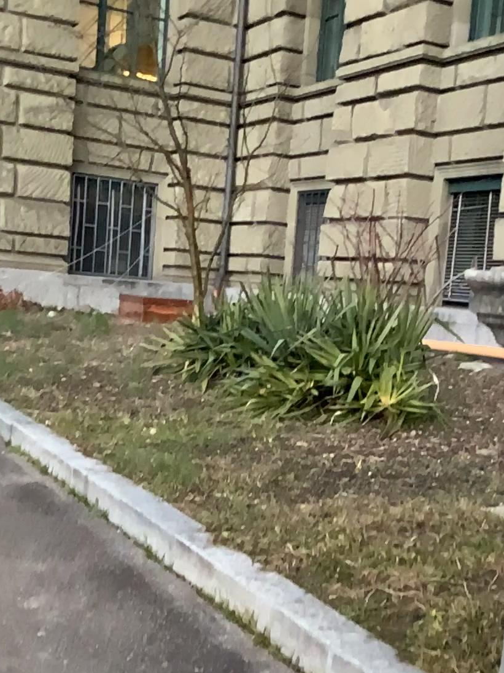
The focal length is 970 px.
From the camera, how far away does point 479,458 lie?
4.33 meters

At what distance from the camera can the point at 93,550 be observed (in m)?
3.45

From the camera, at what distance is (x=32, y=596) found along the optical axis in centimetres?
293

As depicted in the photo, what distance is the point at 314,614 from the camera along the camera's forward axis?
8.59 ft

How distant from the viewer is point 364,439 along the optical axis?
190 inches

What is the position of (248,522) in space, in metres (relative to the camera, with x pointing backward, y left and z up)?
(-3.44, 0.01, -0.66)

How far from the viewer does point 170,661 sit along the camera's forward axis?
8.33 feet

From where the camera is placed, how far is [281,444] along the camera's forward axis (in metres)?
4.78

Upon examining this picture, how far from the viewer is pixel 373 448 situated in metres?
4.57

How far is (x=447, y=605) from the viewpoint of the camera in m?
2.61
